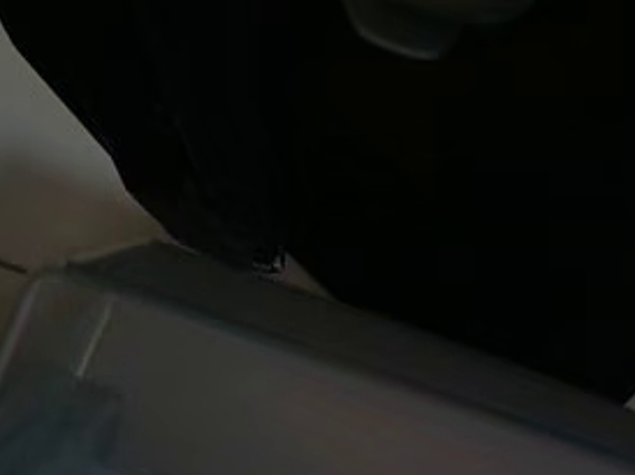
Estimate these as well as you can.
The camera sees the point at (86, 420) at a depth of 322 millimeters.
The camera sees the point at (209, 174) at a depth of 93 millimeters.
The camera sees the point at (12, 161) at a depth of 659 millimeters.
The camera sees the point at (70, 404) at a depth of 312 millimeters.
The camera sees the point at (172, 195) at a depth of 98 millimeters.
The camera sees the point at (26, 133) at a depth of 656 millimeters.
